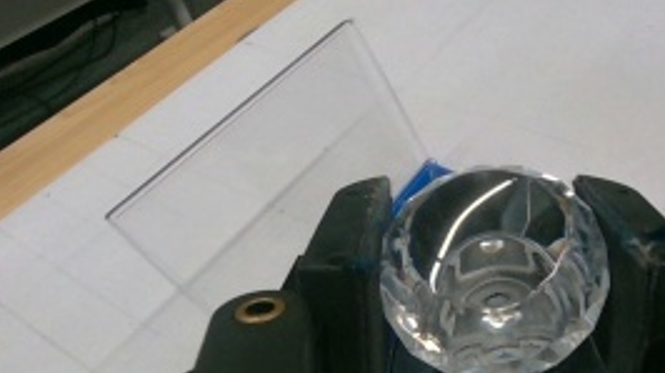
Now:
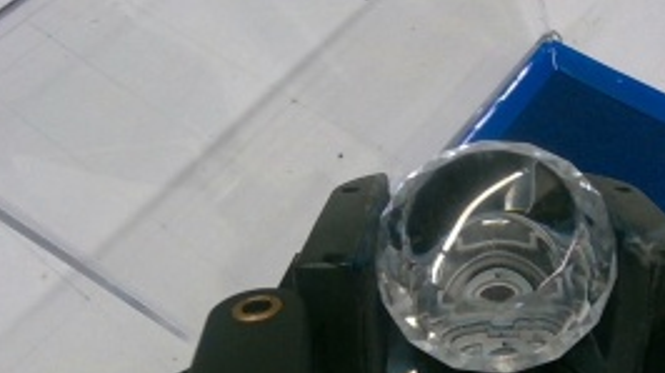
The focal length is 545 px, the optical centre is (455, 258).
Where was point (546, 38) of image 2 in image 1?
[427, 162]
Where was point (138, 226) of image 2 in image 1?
[188, 290]
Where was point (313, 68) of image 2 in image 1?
[292, 192]
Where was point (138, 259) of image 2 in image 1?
[188, 308]
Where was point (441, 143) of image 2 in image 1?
hidden
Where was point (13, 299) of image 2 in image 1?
[113, 337]
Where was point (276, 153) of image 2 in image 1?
[270, 242]
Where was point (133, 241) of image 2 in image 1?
[185, 298]
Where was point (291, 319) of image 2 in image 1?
on the gripper
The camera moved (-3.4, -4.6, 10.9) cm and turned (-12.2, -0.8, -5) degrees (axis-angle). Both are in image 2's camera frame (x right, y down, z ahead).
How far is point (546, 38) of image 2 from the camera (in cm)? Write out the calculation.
In image 1: (427, 162)
Lens distortion: small
With the camera's turn undone = (427, 162) rotated by (12.2, 0.8, 5) degrees = (447, 34)
Parallax in x = 447 − 546 = -99 px
Pixels from centre = 447 − 455 = -8 px
Depth = (focal length × move right − pixels from centre × move ahead) / parallax = (545 × (-3.4) − (-8) × 10.9) / (-99) = (-1853 − (-87.2)) / (-99) = -1765.8 / (-99) = 17.8 cm
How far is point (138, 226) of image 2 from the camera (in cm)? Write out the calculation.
In image 1: (188, 290)
Lens distortion: small
With the camera's turn undone = (188, 290) rotated by (12.2, 0.8, 5) degrees = (197, 150)
Parallax in y = 150 − 226 = -76 px
Pixels from centre = 150 − 258 = -108 px
Depth = (focal length × move down − pixels from centre × move ahead) / parallax = (545 × (-4.6) − (-108) × 10.9) / (-76) = (-2507 − (-1177.2)) / (-76) = -1329.8 / (-76) = 17.5 cm
